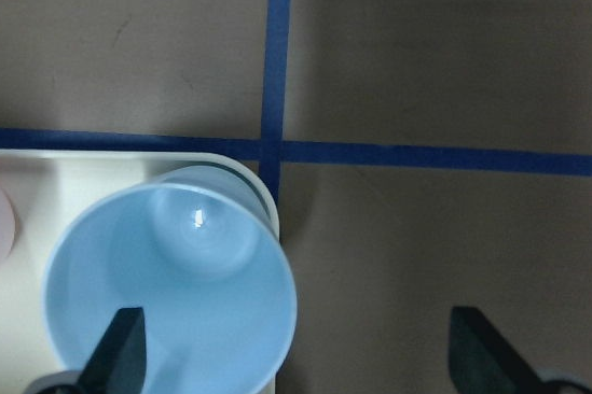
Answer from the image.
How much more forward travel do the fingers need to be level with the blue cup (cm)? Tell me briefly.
7.4 cm more.

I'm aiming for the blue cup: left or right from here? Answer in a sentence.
I'd say left.

